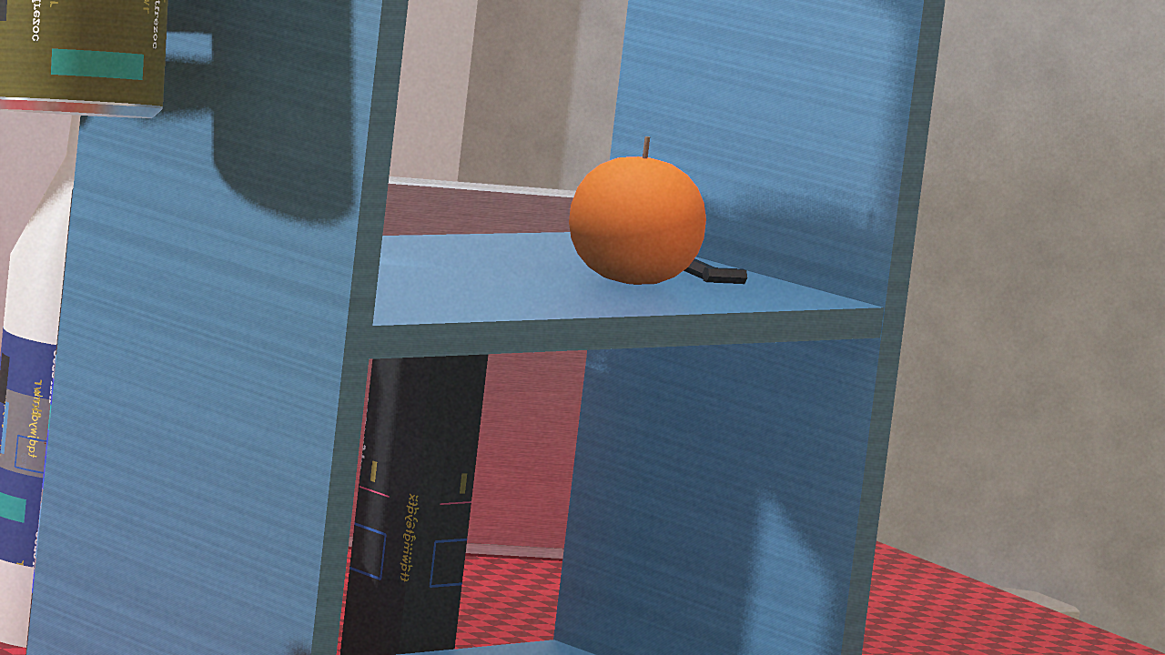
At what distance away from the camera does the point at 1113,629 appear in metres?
5.003

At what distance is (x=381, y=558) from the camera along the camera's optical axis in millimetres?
2459

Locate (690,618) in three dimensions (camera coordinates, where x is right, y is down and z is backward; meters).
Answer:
(0.053, 0.142, -2.440)

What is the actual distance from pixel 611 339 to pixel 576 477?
0.284m

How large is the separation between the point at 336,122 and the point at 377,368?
0.359m

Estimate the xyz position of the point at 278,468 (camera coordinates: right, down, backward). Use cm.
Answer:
(-13.1, 6.0, -215.0)

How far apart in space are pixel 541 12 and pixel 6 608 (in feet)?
8.601

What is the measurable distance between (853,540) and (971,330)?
2637 millimetres

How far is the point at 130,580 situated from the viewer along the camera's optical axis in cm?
222.7

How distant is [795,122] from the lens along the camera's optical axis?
7.806 ft

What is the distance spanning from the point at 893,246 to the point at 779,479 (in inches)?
5.32

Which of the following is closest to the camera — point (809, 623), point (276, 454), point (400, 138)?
point (276, 454)

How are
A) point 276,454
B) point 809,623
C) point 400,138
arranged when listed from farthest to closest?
point 400,138, point 809,623, point 276,454

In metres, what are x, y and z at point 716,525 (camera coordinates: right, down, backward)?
(0.065, 0.096, -2.425)

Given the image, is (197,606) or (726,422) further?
(726,422)

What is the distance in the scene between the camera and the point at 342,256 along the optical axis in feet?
6.938

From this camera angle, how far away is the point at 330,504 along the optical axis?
2128mm

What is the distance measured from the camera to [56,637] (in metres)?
2.268

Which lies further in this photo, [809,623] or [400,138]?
[400,138]

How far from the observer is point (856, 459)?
92.74 inches

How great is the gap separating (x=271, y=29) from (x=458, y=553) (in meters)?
0.406

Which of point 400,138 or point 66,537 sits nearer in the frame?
point 66,537

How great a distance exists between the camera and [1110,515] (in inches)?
196.33
